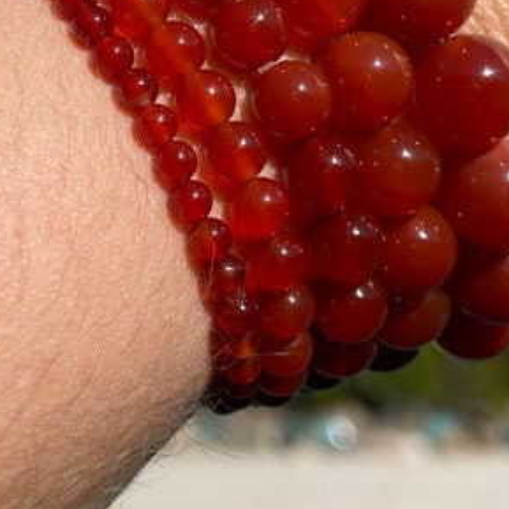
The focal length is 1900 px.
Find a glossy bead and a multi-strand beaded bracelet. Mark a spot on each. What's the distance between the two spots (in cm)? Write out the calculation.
Glossy bead: at (471, 92), depth ≈ 19.1 cm
Multi-strand beaded bracelet: at (286, 64), depth ≈ 19.5 cm
Difference across the image ≈ 1.8 cm
Depth difference = 19.5 - 19.1 = 0.4 cm
Straight-line distance = √(difference across the image² + depth difference²) = √(1.8² + 0.4²) = 1.8 cm
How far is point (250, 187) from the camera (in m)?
0.187
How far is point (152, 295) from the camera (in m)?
0.178
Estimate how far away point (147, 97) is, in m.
0.184
